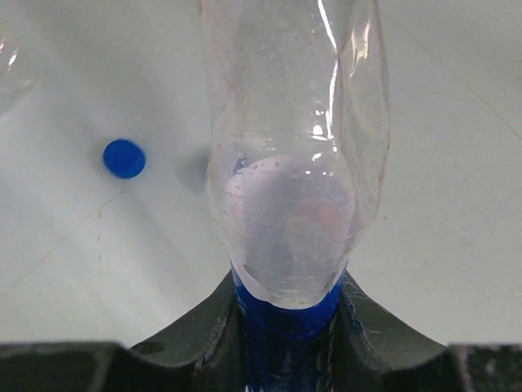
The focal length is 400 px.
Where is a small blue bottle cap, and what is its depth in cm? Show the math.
Location: (124, 154)
Edges: (109, 143), (138, 173)
Size in pixels = √((138 - 109)² + (173 - 143)²) = 42 px
Physical size ≈ 3.3 cm
Distance from the camera = focal length × physical size / size in pixels = 400 × 3.3 / 42 = 31.4 cm
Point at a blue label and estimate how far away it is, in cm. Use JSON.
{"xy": [286, 335], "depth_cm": 9.5}
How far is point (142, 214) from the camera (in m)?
0.312
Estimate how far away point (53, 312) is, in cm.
29.6
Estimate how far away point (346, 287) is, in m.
0.112
